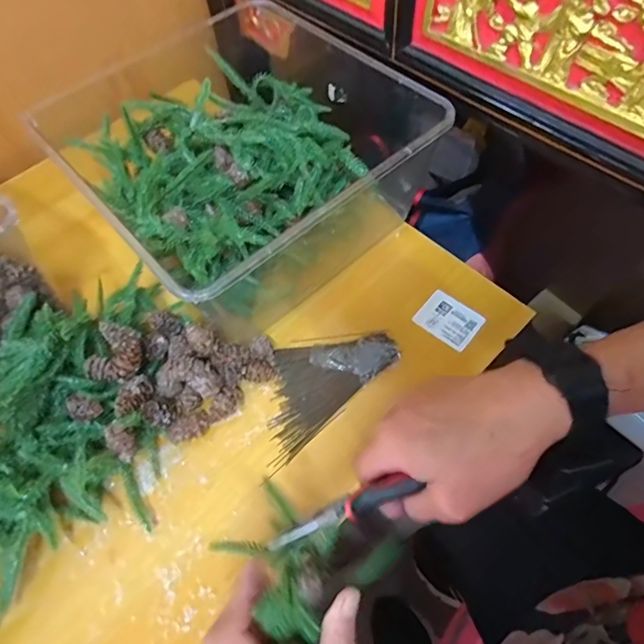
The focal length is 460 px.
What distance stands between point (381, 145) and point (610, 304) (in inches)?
18.24

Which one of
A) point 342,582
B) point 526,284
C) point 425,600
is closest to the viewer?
point 342,582

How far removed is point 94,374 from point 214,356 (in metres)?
0.10

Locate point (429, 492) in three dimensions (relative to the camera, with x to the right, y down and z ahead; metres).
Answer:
(0.056, 0.089, 0.240)

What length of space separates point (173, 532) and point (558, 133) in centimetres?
45.8

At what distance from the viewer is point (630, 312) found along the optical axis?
2.441ft

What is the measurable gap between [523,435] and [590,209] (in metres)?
0.61

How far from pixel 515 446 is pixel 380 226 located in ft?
1.13

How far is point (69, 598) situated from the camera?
14.19 inches

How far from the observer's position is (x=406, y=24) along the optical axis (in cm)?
41.8

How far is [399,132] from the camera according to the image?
2.293ft

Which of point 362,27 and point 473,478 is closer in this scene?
point 473,478

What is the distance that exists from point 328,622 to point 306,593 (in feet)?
0.07

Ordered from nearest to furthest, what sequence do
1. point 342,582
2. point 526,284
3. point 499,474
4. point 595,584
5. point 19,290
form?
point 499,474
point 342,582
point 595,584
point 19,290
point 526,284

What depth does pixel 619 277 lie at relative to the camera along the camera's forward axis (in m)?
0.73

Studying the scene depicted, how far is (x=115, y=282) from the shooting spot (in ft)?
1.69

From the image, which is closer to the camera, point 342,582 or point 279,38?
point 342,582

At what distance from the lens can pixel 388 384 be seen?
0.43 m

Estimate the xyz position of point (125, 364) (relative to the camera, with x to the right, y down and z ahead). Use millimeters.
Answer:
(-165, 35, 385)

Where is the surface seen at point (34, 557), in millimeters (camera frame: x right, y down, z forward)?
(-236, 194, 377)

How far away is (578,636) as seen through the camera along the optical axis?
12.45 inches

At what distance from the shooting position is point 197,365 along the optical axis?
0.40 m

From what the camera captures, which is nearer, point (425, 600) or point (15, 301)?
point (15, 301)
